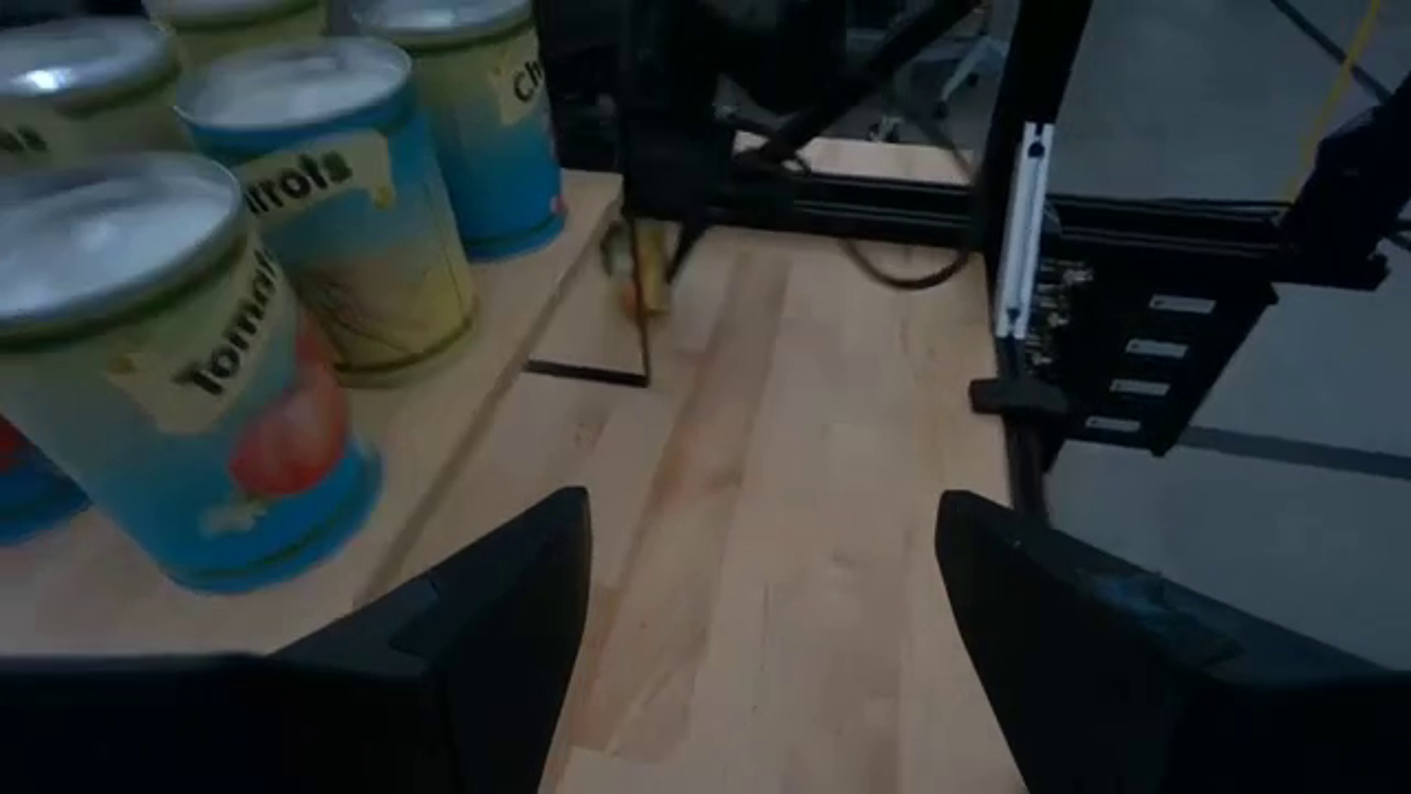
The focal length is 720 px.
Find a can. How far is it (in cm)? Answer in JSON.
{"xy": [168, 387], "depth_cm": 16.1}
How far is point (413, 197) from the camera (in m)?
0.227
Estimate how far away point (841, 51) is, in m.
0.363
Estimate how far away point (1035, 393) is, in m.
0.450
